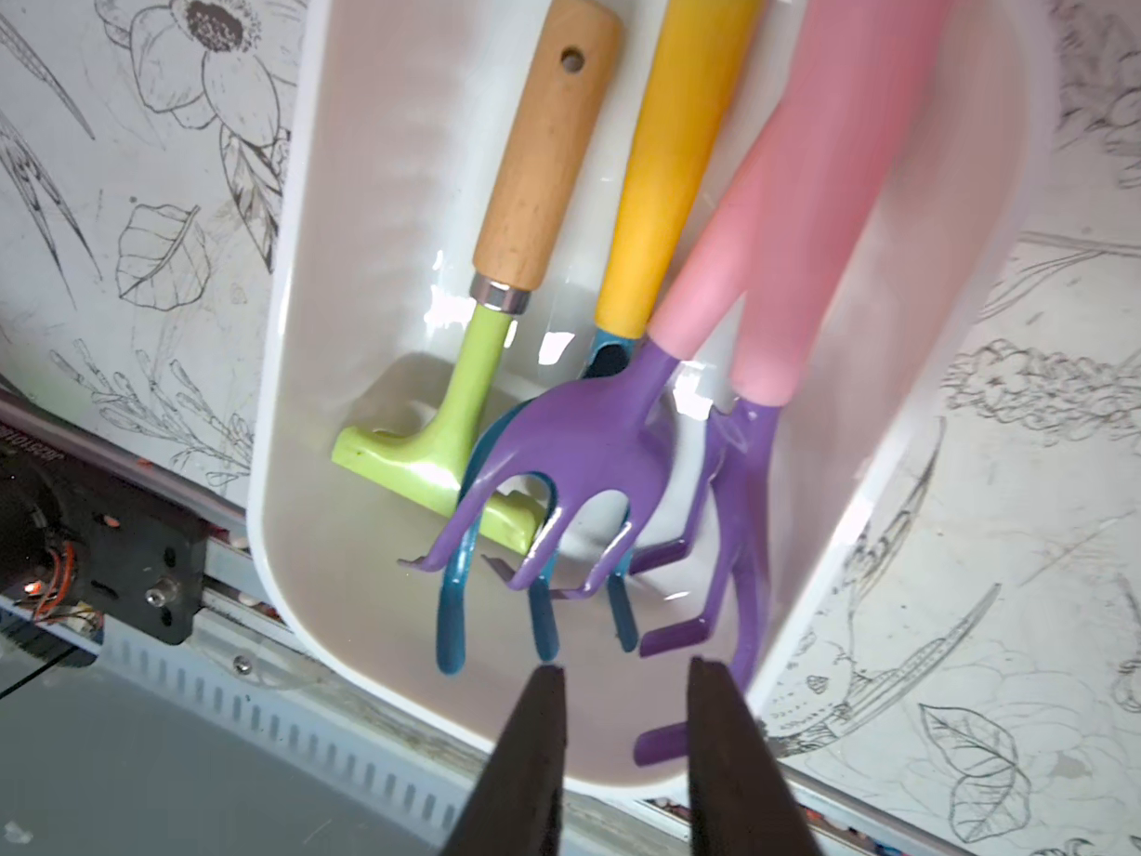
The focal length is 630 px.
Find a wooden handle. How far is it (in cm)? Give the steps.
Location: (583, 32)
Endpoints: (511, 129), (584, 153)
Size in the image = √((584 − 511)² + (153 − 129)²) = 77 px
Physical size ≈ 2.2 cm
Depth = focal length × physical size / size in the image = 630 × 2.2 / 77 = 18.0 cm
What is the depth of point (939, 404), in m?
0.208
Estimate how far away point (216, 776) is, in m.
0.344
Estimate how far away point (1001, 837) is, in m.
0.252
